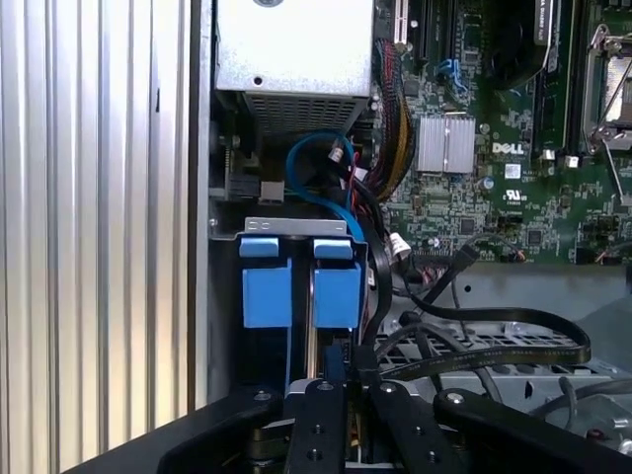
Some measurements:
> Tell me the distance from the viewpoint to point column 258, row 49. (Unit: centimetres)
15.3 centimetres
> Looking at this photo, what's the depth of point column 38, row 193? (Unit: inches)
12.1 inches
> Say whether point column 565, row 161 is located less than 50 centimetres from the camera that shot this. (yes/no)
Yes
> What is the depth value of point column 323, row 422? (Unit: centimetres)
9.4 centimetres
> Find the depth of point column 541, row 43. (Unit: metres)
0.234 metres
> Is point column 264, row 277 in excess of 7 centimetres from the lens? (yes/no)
Yes
